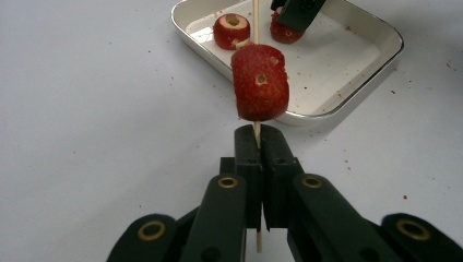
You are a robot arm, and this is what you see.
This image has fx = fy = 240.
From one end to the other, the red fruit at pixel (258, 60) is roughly 2.5 cm.
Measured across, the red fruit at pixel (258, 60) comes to 1.7 cm.
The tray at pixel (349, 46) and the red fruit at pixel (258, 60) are 17.1 cm apart.
